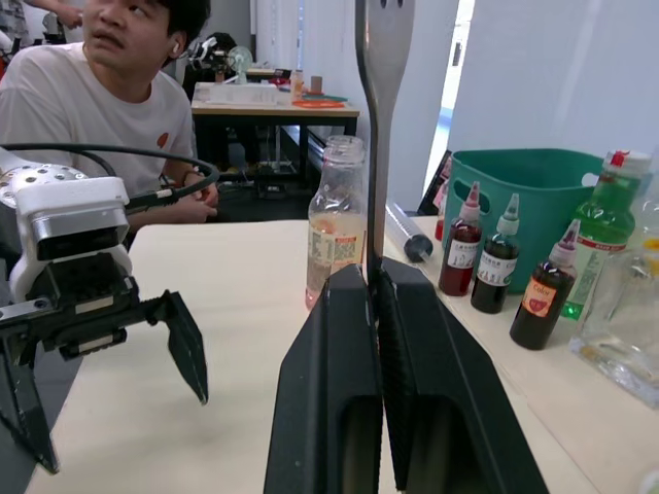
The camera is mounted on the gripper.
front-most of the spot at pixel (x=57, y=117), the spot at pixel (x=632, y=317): The spot at pixel (x=632, y=317)
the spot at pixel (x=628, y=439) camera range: 34 cm
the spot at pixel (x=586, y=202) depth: 46 cm
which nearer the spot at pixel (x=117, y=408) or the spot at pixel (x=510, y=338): The spot at pixel (x=117, y=408)
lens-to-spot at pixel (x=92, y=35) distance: 74 cm
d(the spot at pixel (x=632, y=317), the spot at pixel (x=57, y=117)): 96 cm
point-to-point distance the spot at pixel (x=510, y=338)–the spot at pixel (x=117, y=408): 40 cm
